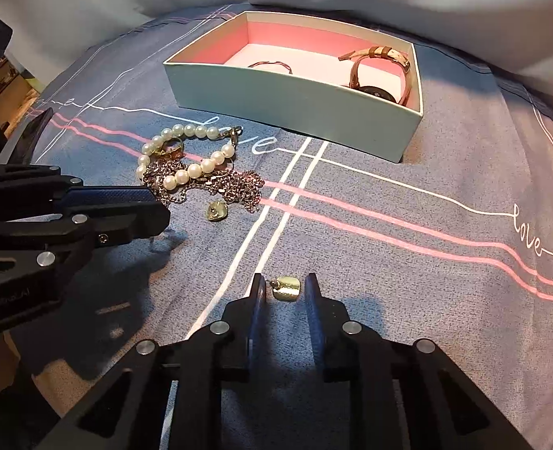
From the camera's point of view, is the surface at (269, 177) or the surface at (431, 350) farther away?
The surface at (269, 177).
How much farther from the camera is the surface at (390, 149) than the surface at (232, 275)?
About 0.9 inches.
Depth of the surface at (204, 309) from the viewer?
About 4.7 inches.
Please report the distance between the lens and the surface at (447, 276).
About 4.5 inches.
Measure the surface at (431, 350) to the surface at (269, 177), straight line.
About 5.4 inches.
